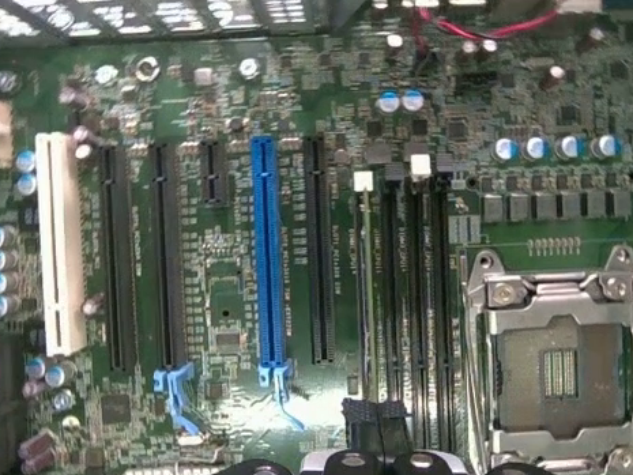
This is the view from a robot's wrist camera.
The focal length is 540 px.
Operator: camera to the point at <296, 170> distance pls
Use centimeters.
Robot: 22.0 centimeters
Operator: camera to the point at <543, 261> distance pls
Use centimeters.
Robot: 21.6 centimeters
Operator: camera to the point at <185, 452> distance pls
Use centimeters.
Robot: 22.8 centimeters
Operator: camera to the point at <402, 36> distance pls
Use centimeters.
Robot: 21.4 centimeters
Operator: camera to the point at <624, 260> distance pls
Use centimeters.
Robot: 21.5 centimeters
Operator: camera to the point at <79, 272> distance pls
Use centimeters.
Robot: 22.3 centimeters
